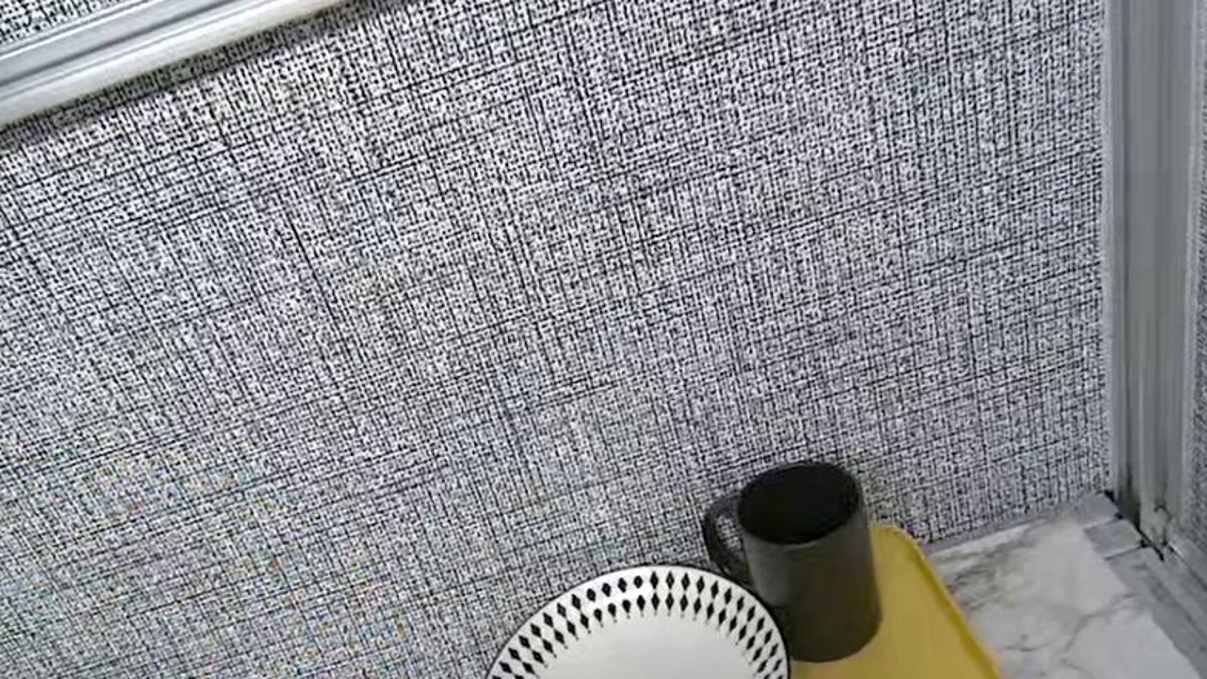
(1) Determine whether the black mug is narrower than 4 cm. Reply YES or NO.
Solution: NO
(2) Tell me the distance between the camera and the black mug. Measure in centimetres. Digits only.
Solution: 71.3
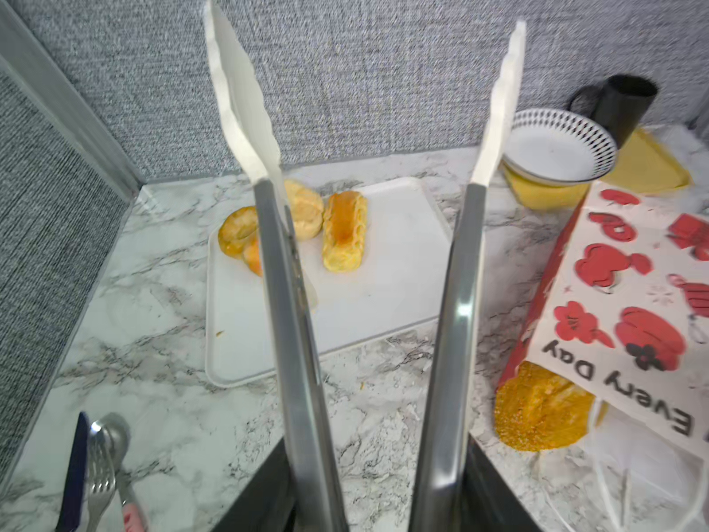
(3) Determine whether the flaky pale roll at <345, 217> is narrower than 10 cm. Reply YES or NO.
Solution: YES
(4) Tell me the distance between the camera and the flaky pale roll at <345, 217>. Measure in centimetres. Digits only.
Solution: 44.1
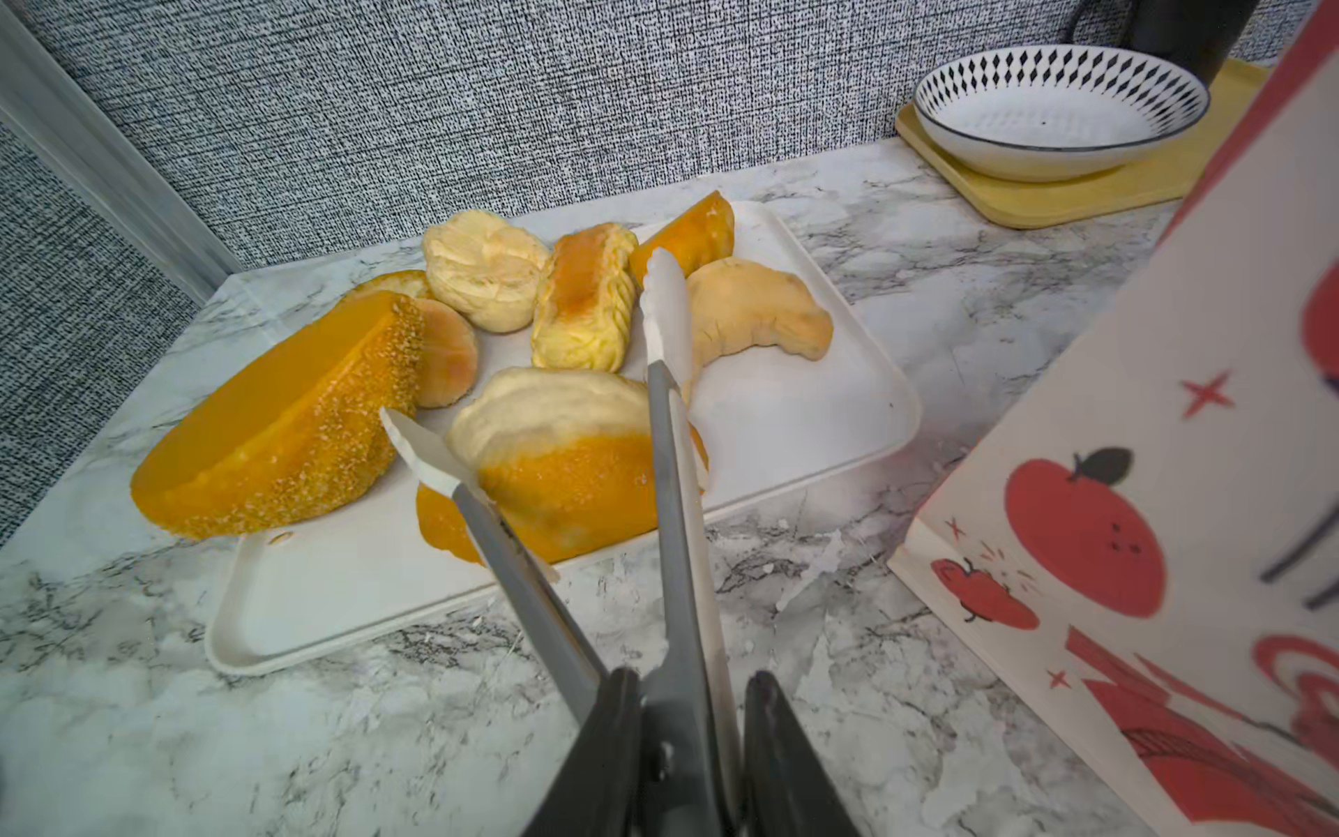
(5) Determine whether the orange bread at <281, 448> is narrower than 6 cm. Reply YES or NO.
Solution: NO
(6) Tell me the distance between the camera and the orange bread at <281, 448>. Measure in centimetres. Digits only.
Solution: 21.1
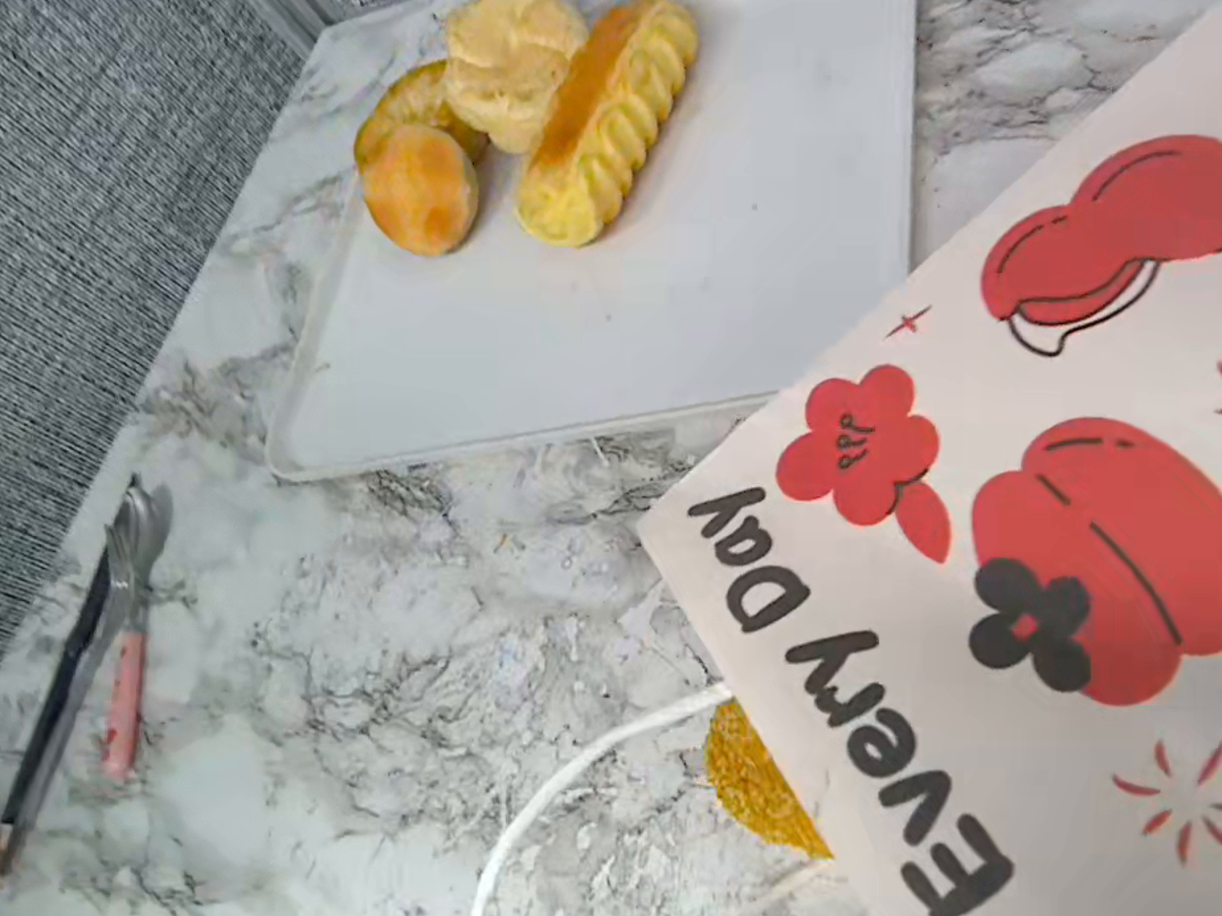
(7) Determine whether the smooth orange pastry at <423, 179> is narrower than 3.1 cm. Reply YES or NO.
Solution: NO
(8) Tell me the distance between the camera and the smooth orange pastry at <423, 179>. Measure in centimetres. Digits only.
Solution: 51.4
